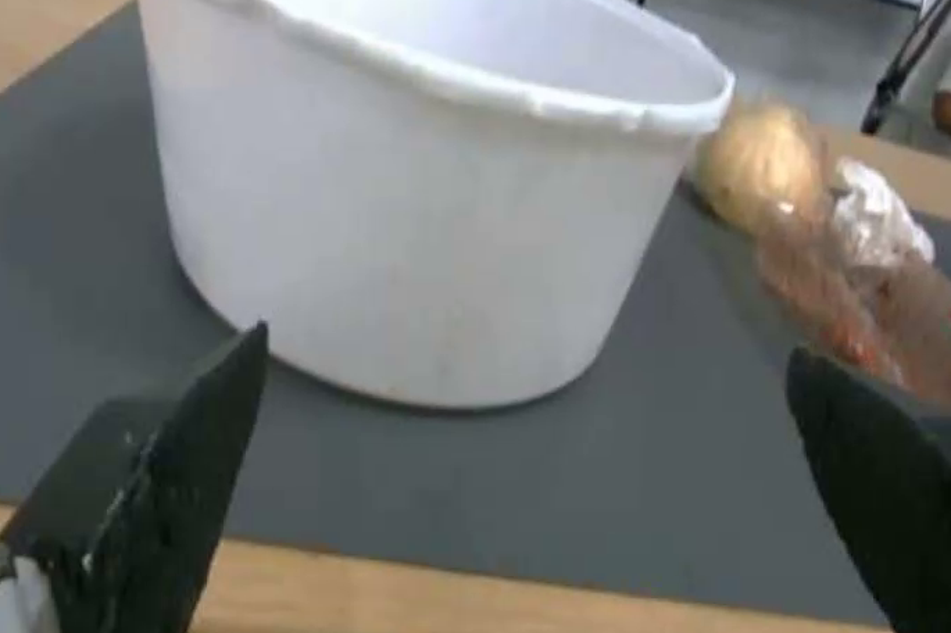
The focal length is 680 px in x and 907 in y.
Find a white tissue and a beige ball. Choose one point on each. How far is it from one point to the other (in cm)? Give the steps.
White tissue: pixel (873, 224), depth ≈ 44.3 cm
Beige ball: pixel (762, 165), depth ≈ 41.4 cm
Offset across the image ≈ 8.9 cm
Depth offset = 44.3 - 41.4 = 2.9 cm
Straight-line distance = √(offset across the image² + depth offset²) = √(8.9² + 2.9²) = 9.4 cm
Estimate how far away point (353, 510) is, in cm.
19.0
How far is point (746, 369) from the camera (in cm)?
30.1
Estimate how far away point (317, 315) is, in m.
0.204
